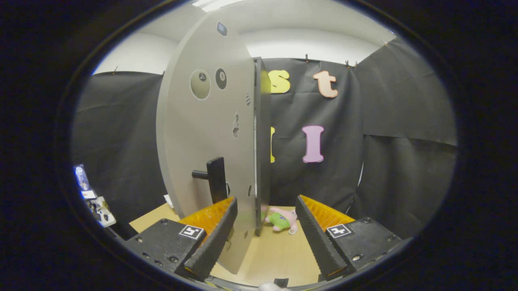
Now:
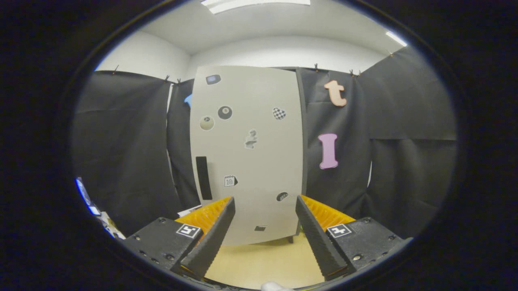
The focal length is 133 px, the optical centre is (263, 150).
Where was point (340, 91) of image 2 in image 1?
[332, 82]
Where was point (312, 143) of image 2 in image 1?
[296, 135]
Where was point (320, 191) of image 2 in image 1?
[303, 187]
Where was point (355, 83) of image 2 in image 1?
[351, 74]
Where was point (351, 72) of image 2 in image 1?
[347, 63]
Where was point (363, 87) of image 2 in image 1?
[359, 78]
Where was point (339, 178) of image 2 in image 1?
[325, 174]
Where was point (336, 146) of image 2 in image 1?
[321, 139]
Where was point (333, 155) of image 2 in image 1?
[318, 149]
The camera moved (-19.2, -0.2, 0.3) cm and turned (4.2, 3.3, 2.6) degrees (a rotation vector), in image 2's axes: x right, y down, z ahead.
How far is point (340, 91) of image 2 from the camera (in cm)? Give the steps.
In image 1: (332, 82)
Lens distortion: too large to triangulate
Depth ≈ 88.5 cm
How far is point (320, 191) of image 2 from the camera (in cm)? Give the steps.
In image 1: (303, 187)
Lens distortion: too large to triangulate
Depth ≈ 96.2 cm
